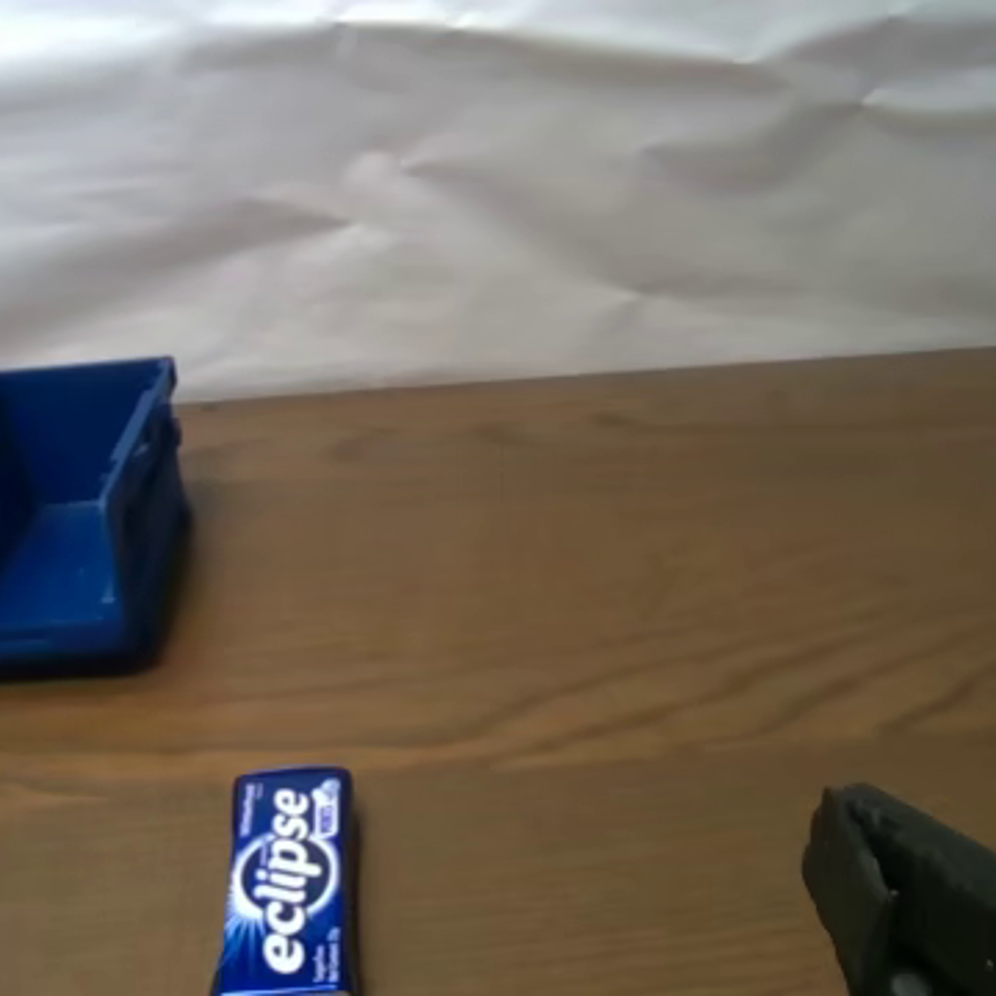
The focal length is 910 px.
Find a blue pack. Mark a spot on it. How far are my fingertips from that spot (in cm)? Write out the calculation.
Where the fingertips would meet: pixel (399, 785), depth ≈ 9.9 cm
Blue pack: pixel (294, 897), depth ≈ 25.6 cm
Ahead = object depth - fingertip depth = 25.6 - 9.9 = 15.7 cm
Right of the fingertips ≈ -2.9 cm
Down from the fingertips ≈ 8.0 cm
Straight-line distance = √(ahead² + right² + down²) = √(15.7² + (-2.9)² + 8.0²) = 17.9 cm
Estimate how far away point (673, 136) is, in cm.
54.3
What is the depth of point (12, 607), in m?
0.422
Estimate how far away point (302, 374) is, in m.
0.610
